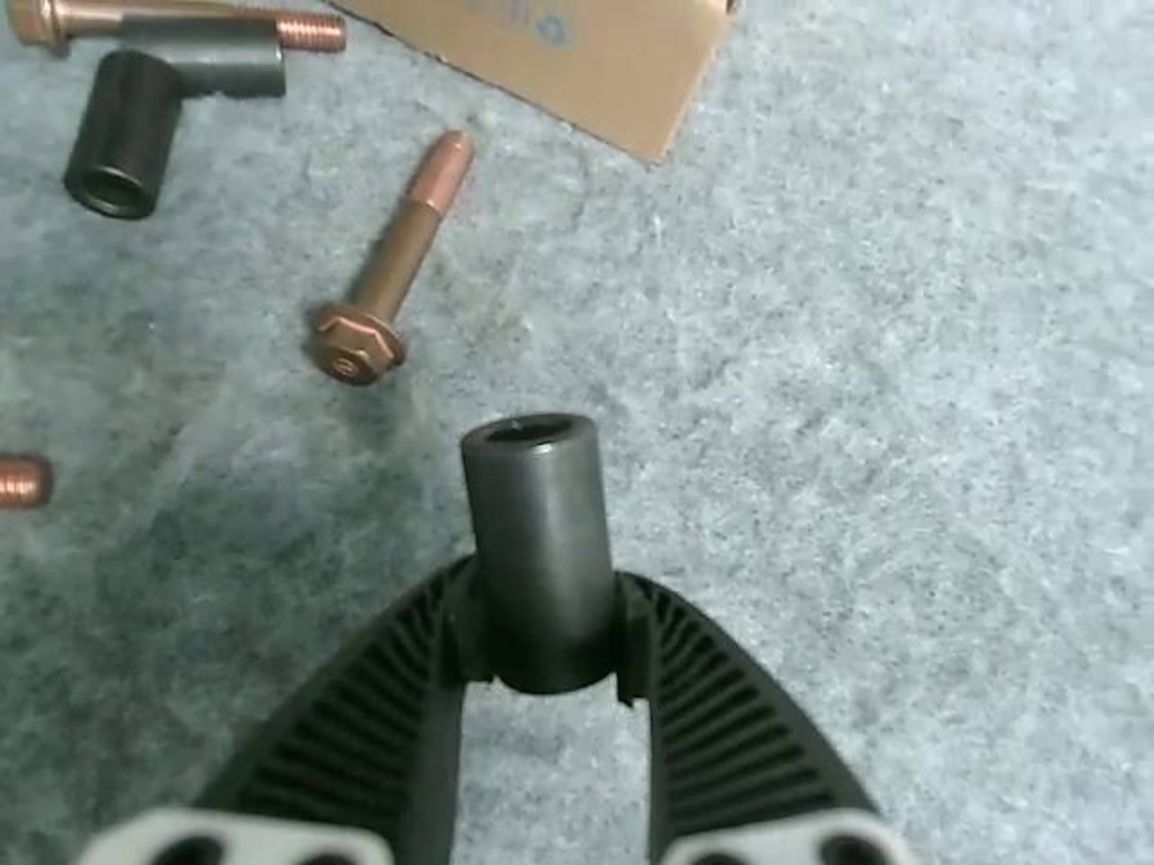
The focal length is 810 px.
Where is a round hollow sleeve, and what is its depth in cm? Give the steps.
Position in the image: (547, 575)
Opposite edges: (525, 416), (563, 691)
Apparent size = √((563 - 525)² + (691 - 416)²) = 278 px
True size ≈ 3.8 cm
Distance = focal length × true size / apparent size = 810 × 3.8 / 278 = 11.1 cm
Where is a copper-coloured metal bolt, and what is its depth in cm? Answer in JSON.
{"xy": [26, 476], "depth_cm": 14.9}
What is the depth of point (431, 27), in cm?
21.5
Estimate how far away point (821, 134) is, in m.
0.25
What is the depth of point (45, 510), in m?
0.15
